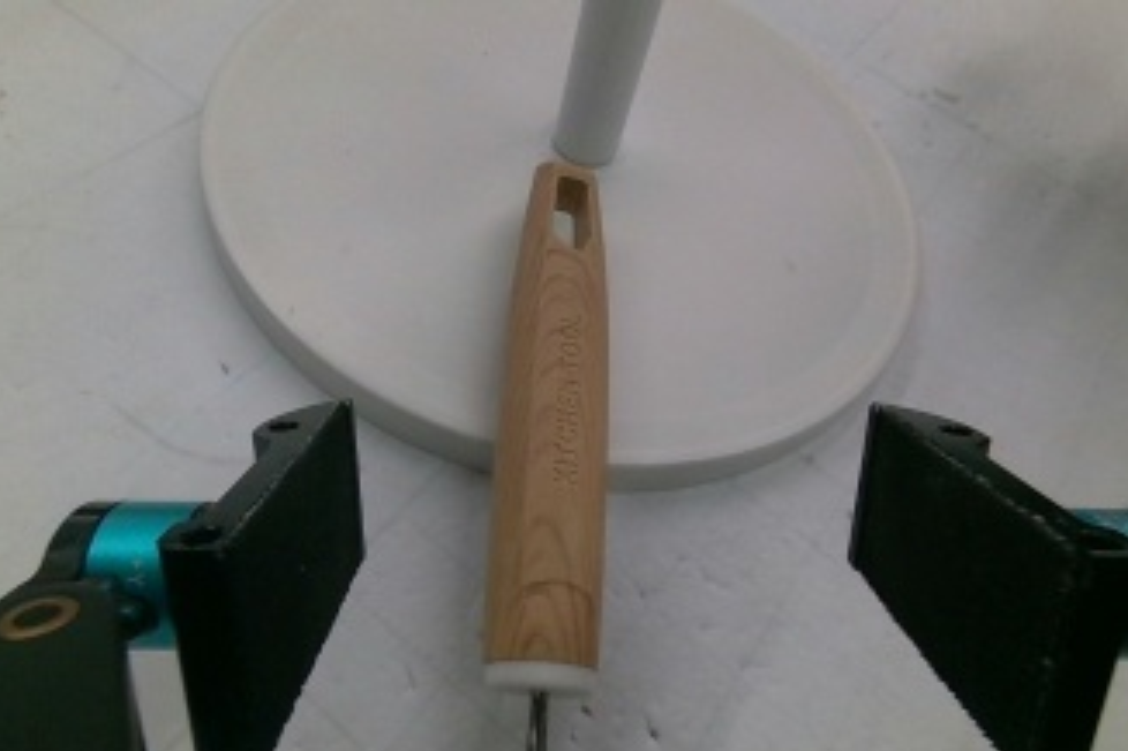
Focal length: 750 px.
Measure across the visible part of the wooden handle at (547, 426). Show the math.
Real size ≈ 2.2 cm
Edges: (500, 424), (607, 430)
Size in pixels = sqrt((607 - 500)^2 + (430 - 424)^2) = 107 px
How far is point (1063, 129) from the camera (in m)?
0.303
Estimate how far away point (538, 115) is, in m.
0.224
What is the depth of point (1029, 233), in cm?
26.1
